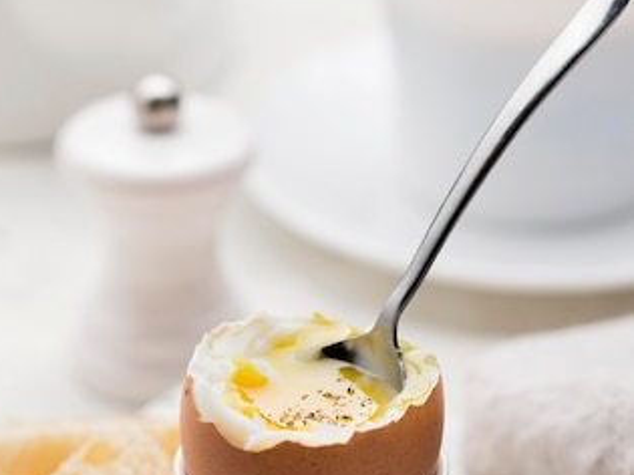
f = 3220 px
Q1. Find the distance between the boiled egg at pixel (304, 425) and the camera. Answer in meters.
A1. approx. 0.566m

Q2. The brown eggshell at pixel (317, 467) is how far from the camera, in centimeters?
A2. approx. 55.7cm

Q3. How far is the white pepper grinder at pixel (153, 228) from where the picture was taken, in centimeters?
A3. approx. 75.5cm

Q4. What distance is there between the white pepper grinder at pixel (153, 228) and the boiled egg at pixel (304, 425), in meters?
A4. approx. 0.197m

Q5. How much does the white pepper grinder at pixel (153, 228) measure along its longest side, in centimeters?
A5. approx. 7.7cm

